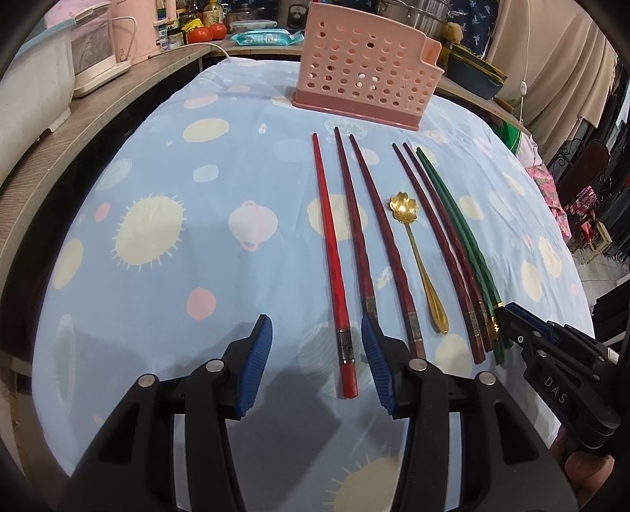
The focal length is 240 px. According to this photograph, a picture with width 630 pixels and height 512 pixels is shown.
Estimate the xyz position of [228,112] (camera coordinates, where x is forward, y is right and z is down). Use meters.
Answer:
(0.241, -0.105, -0.172)

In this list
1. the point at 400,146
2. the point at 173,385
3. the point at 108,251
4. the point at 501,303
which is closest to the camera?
the point at 173,385

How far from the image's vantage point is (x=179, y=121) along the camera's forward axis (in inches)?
8.87

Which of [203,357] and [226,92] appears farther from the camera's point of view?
[226,92]

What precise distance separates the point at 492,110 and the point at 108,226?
94.9 cm

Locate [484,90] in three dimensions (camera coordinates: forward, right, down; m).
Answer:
(0.543, 0.593, -0.579)

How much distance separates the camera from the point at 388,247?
0.563ft

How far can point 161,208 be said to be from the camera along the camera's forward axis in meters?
0.16

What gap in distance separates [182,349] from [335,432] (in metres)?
0.10

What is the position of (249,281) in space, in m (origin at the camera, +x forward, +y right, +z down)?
(0.144, -0.041, 0.015)

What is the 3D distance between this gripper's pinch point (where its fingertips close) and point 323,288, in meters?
0.02

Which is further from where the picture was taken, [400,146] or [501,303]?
[400,146]

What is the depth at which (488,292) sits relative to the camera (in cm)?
16.4

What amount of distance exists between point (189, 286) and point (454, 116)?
1.765ft

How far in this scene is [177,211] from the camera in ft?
0.53

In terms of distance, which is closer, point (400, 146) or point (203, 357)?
point (203, 357)

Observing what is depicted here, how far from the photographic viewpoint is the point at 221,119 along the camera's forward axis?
0.23 m

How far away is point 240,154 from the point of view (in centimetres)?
20.4

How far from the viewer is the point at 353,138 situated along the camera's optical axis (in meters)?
0.24

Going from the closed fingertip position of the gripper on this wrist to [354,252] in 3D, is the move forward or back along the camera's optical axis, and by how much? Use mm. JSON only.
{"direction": "forward", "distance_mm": 36}

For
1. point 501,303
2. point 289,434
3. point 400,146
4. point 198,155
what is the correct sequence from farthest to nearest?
point 400,146
point 198,155
point 501,303
point 289,434

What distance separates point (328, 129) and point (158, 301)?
23.6 centimetres

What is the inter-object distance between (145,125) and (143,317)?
0.846ft

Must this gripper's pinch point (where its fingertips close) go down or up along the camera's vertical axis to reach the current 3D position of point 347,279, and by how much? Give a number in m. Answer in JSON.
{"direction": "up", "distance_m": 0.020}

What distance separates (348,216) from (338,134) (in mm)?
117

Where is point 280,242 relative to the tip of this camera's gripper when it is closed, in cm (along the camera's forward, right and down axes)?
(3.1, -2.4, -4.4)

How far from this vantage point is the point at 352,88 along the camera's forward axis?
24.5 centimetres
